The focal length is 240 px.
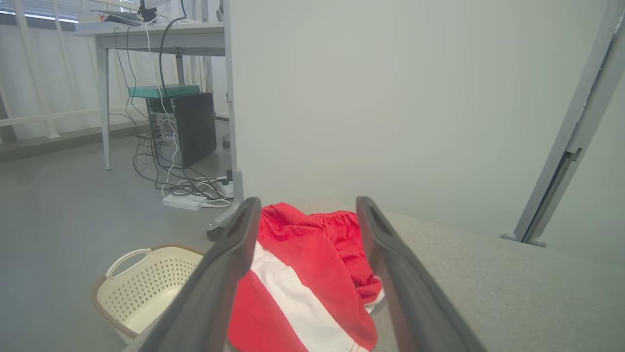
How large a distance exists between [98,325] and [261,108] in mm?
775

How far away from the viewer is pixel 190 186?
134.9 cm

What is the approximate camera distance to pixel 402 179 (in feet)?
2.388

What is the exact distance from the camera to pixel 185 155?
5.152 feet

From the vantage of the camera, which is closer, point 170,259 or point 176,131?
point 170,259

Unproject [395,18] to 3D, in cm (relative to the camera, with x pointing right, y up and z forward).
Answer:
(20.7, 42.7, 58.9)

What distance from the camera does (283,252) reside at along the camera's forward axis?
29.9 centimetres

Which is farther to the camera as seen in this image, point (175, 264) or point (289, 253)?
point (175, 264)

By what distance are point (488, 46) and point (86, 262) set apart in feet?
4.466

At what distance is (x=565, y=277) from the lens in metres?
0.309

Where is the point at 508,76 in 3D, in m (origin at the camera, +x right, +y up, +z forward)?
(0.461, 0.265, 0.546)

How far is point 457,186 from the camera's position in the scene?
0.674 m

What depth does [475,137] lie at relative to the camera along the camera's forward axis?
61.6 cm

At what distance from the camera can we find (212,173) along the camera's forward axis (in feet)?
5.180

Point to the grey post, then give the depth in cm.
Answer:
[572, 141], 54.6 cm

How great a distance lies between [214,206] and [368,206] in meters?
1.219

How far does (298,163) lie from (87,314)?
0.750m

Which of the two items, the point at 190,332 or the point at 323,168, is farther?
the point at 323,168
